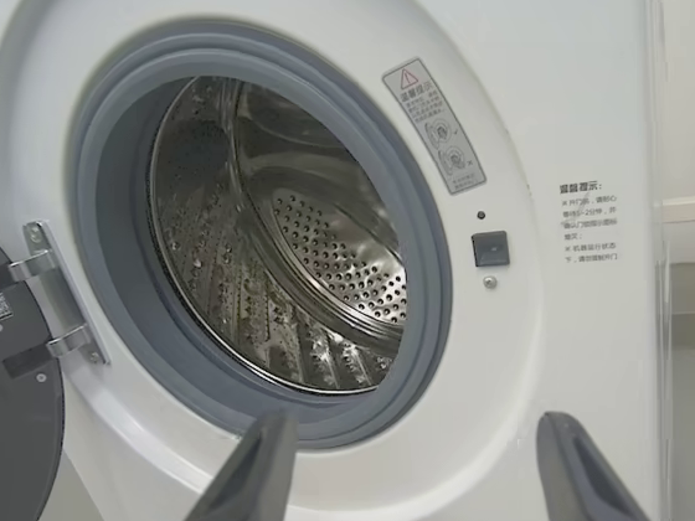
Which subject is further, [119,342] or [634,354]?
[119,342]

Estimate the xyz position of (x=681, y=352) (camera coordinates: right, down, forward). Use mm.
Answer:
(618, 165, 1080)

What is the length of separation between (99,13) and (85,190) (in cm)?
13.5

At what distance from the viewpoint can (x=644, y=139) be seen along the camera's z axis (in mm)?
316

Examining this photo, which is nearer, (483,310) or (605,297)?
(605,297)

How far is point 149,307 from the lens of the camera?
58.5 cm

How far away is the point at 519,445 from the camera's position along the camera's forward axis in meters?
0.40

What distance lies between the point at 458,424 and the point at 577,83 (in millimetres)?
244

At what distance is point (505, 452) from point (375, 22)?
0.929 ft

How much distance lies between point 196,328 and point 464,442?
1.000 feet

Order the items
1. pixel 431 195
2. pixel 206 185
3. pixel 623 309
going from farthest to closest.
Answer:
pixel 206 185
pixel 431 195
pixel 623 309

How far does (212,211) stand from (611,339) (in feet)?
1.96

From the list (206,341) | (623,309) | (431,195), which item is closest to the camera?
(623,309)

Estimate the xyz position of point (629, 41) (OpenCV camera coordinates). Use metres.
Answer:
(0.135, -0.104, 0.306)

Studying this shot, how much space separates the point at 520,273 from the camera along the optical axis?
0.38 m

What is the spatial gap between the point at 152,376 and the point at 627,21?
1.539 ft

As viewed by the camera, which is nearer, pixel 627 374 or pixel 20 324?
pixel 627 374

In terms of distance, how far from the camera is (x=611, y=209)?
33.2 cm

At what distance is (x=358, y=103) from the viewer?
15.71 inches

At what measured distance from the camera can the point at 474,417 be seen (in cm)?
43.2

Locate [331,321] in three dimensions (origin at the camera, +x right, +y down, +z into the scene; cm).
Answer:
(-2.3, 8.7, 87.0)

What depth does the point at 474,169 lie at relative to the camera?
37.8 cm

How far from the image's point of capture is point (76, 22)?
1.554 ft
